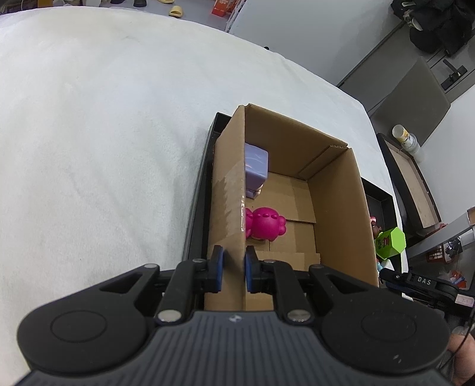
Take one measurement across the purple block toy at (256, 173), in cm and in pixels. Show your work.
True span: about 5.8 cm
Edges: (256, 146), (256, 196)
Span in the image = 196 - 146 = 50 px
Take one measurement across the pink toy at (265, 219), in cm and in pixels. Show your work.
True span: about 3.3 cm
Edges: (265, 207), (266, 239)
Span in the image = sqrt((266 - 265)^2 + (239 - 207)^2) = 32 px
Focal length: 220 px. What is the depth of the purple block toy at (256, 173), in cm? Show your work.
Distance from the camera = focal length * true span / span in the image = 220 * 5.8 / 50 = 25.5 cm
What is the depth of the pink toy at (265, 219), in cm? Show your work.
Distance from the camera = focal length * true span / span in the image = 220 * 3.3 / 32 = 22.7 cm
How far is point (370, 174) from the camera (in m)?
0.453
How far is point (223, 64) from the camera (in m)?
0.396
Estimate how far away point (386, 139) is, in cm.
64.1
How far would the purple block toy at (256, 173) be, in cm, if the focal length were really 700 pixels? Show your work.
Distance from the camera = focal length * true span / span in the image = 700 * 5.8 / 50 = 81.2 cm
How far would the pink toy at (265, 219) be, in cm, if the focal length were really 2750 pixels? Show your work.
Distance from the camera = focal length * true span / span in the image = 2750 * 3.3 / 32 = 283.6 cm
